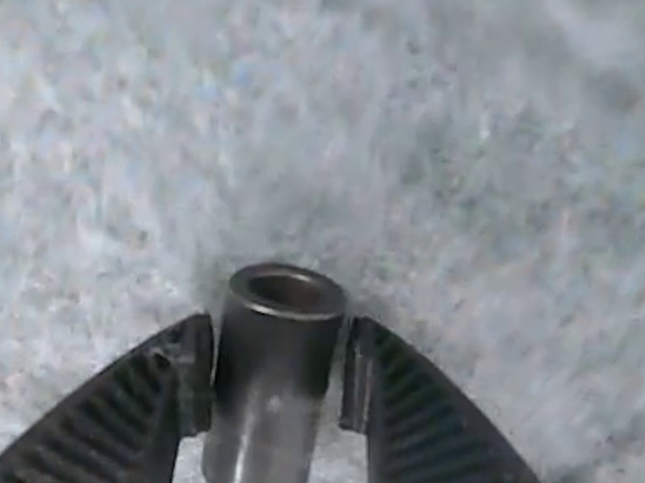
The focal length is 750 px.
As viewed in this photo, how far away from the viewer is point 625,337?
13.3 centimetres

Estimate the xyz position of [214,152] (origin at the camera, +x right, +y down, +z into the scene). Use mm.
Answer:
(-17, -14, 116)

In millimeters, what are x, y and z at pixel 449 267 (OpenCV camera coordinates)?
(21, 4, 126)

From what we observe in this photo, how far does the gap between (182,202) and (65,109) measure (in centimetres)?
2.3

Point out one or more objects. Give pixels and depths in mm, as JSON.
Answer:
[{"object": "short dark metal sleeve", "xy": [274, 412], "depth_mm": 115}]

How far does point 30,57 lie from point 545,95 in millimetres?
78

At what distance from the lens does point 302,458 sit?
12.1 centimetres

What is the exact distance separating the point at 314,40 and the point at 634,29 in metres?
0.048

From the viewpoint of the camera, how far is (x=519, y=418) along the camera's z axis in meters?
0.137

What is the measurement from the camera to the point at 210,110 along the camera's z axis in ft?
0.373

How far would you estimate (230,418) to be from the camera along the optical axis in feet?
0.382

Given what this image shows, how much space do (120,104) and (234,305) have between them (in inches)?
1.38

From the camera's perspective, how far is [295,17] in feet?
0.361

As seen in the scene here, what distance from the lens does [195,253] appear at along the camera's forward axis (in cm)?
12.1

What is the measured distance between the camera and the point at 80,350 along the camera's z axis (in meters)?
0.125
